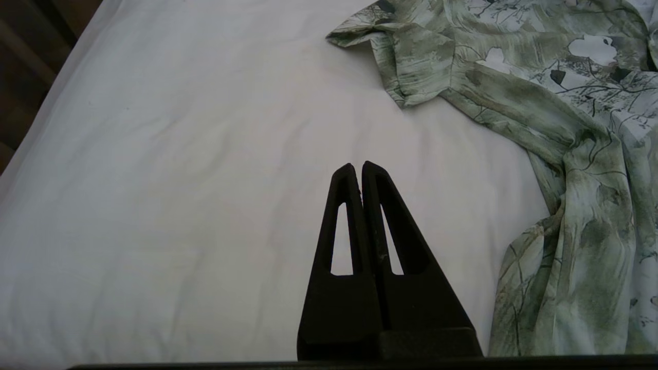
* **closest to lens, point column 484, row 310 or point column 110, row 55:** point column 484, row 310
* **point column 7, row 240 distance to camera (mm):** 289
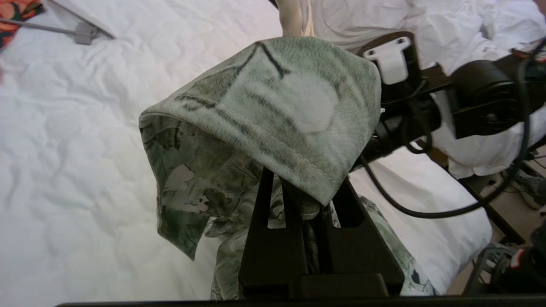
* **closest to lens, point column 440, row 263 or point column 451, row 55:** point column 440, row 263
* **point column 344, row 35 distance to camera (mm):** 1087
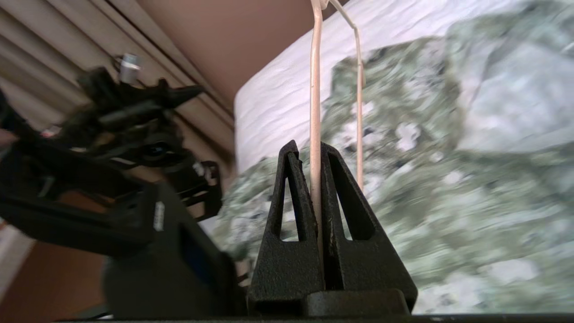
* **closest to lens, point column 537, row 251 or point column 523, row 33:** point column 537, row 251
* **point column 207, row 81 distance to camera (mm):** 1544
